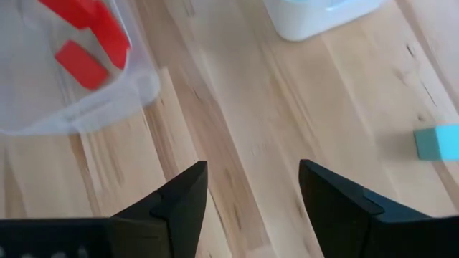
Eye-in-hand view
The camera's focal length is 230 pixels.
**Question:** The small teal block at <437, 139> right of the gripper? True or false?
**Answer:** true

**Question:** The red block at <75, 59> is the target. How far do I shift sideways and vertically to align? Measure in meters. Use a full sentence.
**Answer:** The lateral and vertical move bringing the gripper in line with the red block at <75, 59> is 0.207 meters left and 0.037 meters up.

**Question:** How far must the jaws travel forward to reach the level of the red block at <75, 59>? Measure in meters. Use a full sentence.
**Answer:** Along the gripper's pointing direction, the red block at <75, 59> lies ahead of the fingertips by 0.199 meters.

**Question:** how far is the small teal block at <437, 139> in front of gripper along the direction its pointing
Measure in meters. Use a full sentence.
**Answer:** The forward offset of the small teal block at <437, 139> from the gripper's fingertips along the gripper's pointing direction is 0.094 meters.

